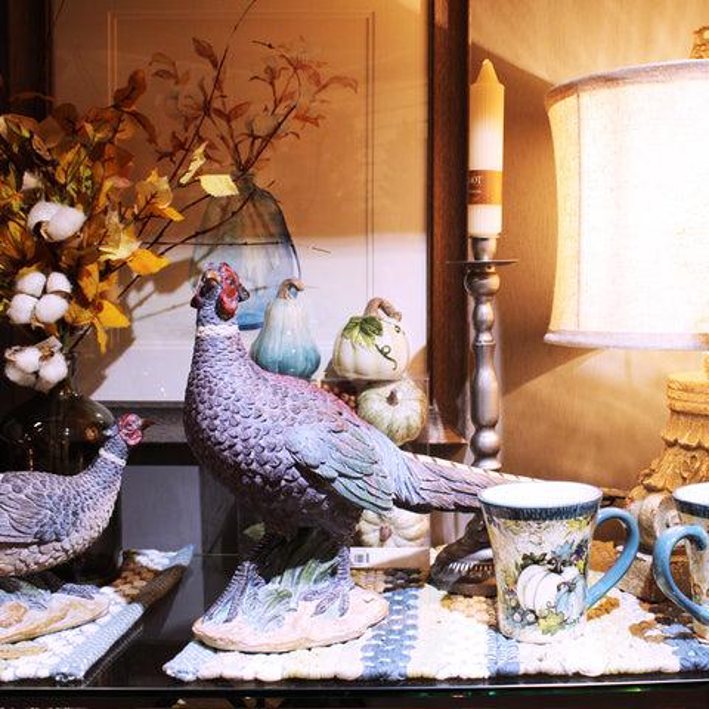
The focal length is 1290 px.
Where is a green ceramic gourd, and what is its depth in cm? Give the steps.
Position in the image: (287, 336)
Endpoints: (284, 281), (288, 374)
Span in the image = sqrt((288 - 284)^2 + (374 - 281)^2) = 93 px
True span: about 8.5 cm
Distance = focal length * true span / span in the image = 1290 * 8.5 / 93 = 117.9 cm
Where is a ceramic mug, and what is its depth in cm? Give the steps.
Position in the image: (548, 556)
Endpoints: (545, 641), (551, 482)
Span in the image = sqrt((551 - 545)^2 + (641 - 482)^2) = 159 px
True span: about 12.5 cm
Distance = focal length * true span / span in the image = 1290 * 12.5 / 159 = 101.4 cm
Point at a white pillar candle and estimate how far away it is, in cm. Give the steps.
Position in the image: (486, 152)
Endpoints: (483, 235), (488, 59)
Span in the image = sqrt((488 - 483)^2 + (235 - 59)^2) = 176 px
True span: about 15.6 cm
Distance = focal length * true span / span in the image = 1290 * 15.6 / 176 = 114.3 cm
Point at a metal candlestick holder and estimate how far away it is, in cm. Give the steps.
Position in the image: (483, 350)
Endpoints: (483, 238), (486, 468)
Span in the image = sqrt((486 - 483)^2 + (468 - 238)^2) = 230 px
True span: about 20.7 cm
Distance = focal length * true span / span in the image = 1290 * 20.7 / 230 = 116.1 cm
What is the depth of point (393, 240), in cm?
125.9
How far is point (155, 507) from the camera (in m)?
1.30
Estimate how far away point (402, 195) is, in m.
1.26
